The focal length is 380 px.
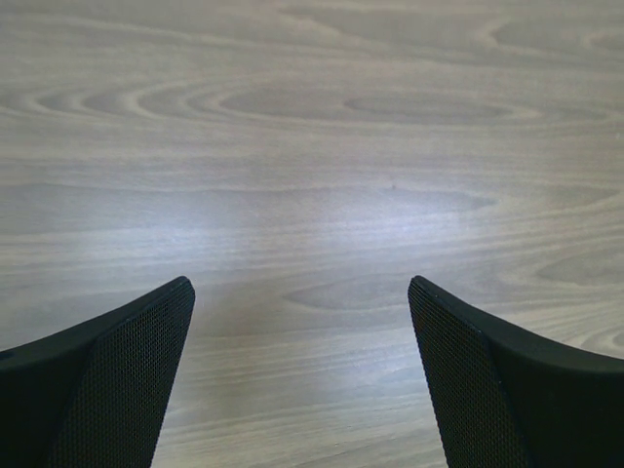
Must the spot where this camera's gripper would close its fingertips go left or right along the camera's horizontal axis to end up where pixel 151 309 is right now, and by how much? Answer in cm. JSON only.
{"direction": "left", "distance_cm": 4.3}

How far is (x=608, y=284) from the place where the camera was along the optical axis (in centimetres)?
34.5

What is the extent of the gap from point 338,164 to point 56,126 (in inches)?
7.85

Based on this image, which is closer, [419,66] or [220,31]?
[220,31]

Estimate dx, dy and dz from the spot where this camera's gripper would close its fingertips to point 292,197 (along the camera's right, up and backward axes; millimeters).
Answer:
(-11, 48, -138)

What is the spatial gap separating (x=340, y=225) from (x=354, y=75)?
0.12m

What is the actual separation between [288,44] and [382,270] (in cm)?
19.2

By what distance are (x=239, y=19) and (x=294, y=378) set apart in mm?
273

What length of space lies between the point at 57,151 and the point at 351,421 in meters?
0.28

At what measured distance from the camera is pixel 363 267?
0.967 feet

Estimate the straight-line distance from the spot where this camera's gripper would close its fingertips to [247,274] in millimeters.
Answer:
134

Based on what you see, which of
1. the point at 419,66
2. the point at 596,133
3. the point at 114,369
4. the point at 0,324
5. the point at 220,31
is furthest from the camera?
the point at 596,133

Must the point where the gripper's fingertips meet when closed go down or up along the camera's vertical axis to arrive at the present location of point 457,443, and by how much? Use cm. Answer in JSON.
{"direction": "down", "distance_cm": 3.8}

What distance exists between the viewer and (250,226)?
0.915 ft

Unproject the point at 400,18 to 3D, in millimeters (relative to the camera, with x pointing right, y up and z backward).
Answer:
(72, 188, -320)

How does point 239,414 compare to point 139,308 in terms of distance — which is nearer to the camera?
point 139,308

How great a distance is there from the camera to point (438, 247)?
0.31m

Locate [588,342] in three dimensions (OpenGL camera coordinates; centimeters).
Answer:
(24.3, -9.2, -33.5)

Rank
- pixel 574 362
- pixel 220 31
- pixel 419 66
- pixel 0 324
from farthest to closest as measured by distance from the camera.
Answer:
pixel 419 66
pixel 220 31
pixel 0 324
pixel 574 362

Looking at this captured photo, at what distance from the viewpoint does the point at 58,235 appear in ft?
0.82

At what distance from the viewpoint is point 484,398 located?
3.34 inches

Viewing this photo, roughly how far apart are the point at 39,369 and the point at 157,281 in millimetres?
204

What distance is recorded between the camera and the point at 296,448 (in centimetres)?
27.4

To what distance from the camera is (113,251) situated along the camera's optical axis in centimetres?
25.8

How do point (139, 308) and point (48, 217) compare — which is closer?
point (139, 308)

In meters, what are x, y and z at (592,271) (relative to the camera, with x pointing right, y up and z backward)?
(0.251, -0.029, -0.342)

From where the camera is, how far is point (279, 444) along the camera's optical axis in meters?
0.27
